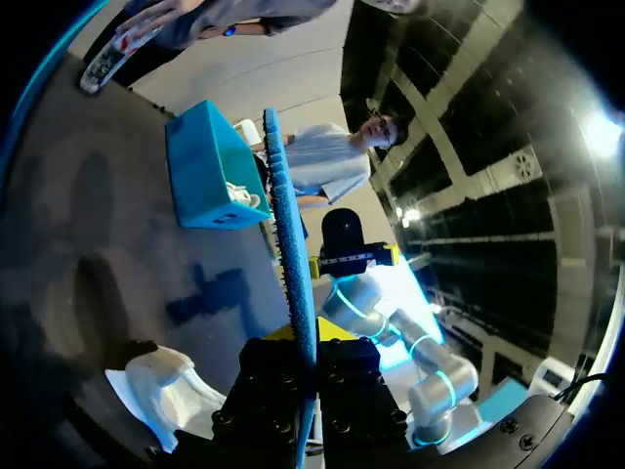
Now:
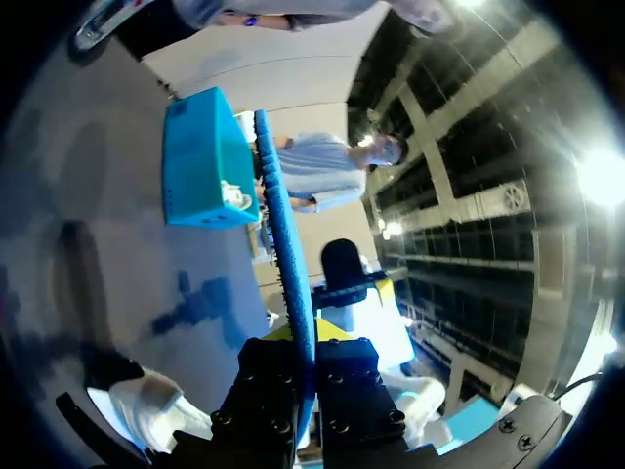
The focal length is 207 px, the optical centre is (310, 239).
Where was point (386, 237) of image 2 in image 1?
[405, 225]
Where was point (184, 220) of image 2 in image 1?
[196, 221]
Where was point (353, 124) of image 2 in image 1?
[352, 115]
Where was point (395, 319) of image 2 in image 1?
[421, 304]
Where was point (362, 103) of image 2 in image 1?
[357, 92]
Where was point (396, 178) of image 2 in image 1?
[406, 163]
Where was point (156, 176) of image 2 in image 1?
[166, 186]
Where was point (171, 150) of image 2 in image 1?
[176, 162]
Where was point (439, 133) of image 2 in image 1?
[440, 110]
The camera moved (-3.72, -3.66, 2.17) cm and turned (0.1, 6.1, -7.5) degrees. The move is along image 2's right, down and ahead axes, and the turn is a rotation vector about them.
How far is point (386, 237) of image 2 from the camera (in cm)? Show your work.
In image 1: (405, 225)
Lens distortion: too large to triangulate
Estimated depth ~ 630.4 cm
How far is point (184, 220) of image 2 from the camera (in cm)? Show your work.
In image 1: (196, 221)
Lens distortion: too large to triangulate
Estimated depth ~ 36.8 cm
